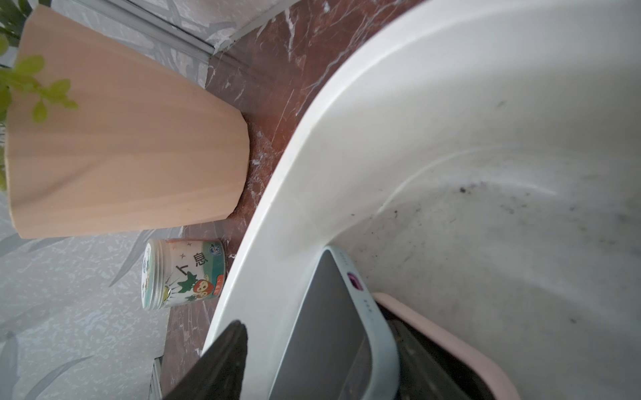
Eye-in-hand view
The move that takes the tool tip to the flower pot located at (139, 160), in its own frame, is 0.154 m left, 0.030 m up and 0.127 m forward.
